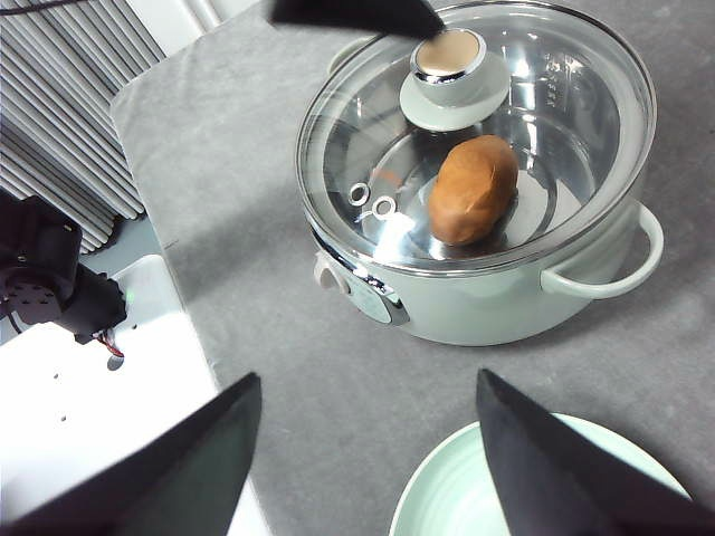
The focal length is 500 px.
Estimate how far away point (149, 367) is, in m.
0.489
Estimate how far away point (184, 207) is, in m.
0.585
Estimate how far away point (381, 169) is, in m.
0.461
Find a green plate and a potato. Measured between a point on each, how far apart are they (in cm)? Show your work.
Green plate: at (448, 497), depth: about 35.8 cm
Potato: at (475, 187), depth: about 36.4 cm
Difference in the image plane: about 22.1 cm
Depth difference = 36.4 - 35.8 = 0.6 cm
Total distance = sqrt(difference in the image plane^2 + depth difference^2) = sqrt(22.1^2 + 0.6^2) = 22.1 cm
